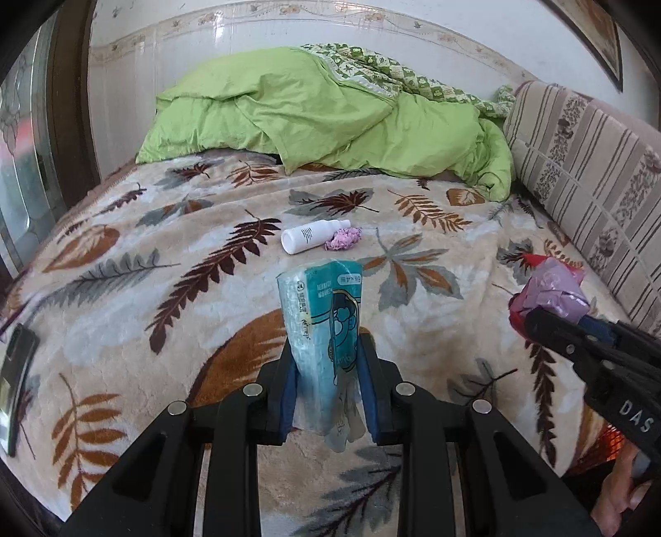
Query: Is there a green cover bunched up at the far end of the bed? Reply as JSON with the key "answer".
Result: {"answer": "yes"}
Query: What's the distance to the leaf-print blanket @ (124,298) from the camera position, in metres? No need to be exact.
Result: ~0.20 meters
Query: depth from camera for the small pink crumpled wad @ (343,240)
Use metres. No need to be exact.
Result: ~0.31 meters
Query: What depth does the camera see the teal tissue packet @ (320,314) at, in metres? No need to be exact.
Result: ~0.09 meters
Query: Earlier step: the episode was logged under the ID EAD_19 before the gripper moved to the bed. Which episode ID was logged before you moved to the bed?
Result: The episode ID logged was EAD_19.
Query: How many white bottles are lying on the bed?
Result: Just one
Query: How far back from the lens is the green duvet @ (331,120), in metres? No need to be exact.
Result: ~0.49 meters
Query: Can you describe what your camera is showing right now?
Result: Black gripper jaws are around a teal and clear plastic pack above a bed with a leaf-patterned cover, with a bunched-up cover, a small bottle and some crumpled items also in view, and another gripper at the right.
